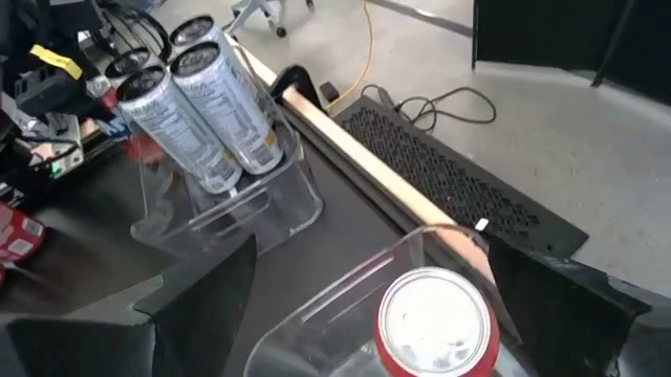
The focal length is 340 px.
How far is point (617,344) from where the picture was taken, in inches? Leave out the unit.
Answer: 2.5
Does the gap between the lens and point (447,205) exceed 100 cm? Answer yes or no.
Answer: No.
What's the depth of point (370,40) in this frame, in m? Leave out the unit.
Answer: 2.065
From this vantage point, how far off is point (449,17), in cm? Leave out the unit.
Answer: 199.6
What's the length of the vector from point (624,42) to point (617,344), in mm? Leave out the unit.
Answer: 1676
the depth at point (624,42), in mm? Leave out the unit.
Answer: 1264
